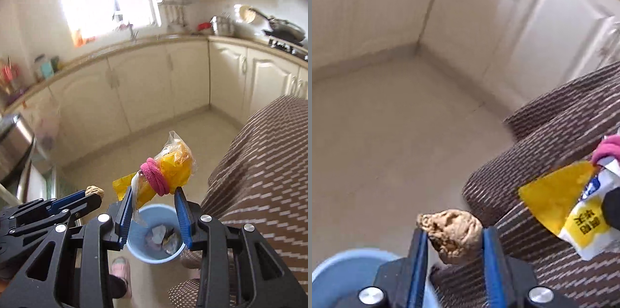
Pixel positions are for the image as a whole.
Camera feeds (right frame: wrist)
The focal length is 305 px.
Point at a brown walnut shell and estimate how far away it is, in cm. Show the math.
Position in the image: (451, 234)
Opposite edges: (447, 210), (456, 265)
Size in pixels = sqrt((456 - 447)^2 + (265 - 210)^2) = 56 px
Actual size: about 2.4 cm
Distance from the camera = focal length * actual size / size in pixels = 305 * 2.4 / 56 = 13.1 cm
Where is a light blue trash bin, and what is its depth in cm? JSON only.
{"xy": [322, 283], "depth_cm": 48.4}
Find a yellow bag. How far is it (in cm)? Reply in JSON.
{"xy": [564, 199], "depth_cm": 13.4}
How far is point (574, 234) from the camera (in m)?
0.132
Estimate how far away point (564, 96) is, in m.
0.473
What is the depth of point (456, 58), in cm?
136.8
